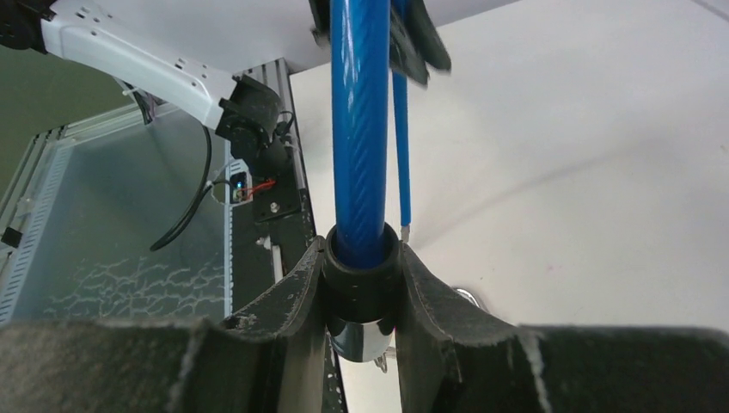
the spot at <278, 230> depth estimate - 52.3 centimetres
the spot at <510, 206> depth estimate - 47.2 centimetres
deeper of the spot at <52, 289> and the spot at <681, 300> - the spot at <52, 289>
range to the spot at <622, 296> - 38.3 centimetres
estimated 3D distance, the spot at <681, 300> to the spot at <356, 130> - 43.3 centimetres
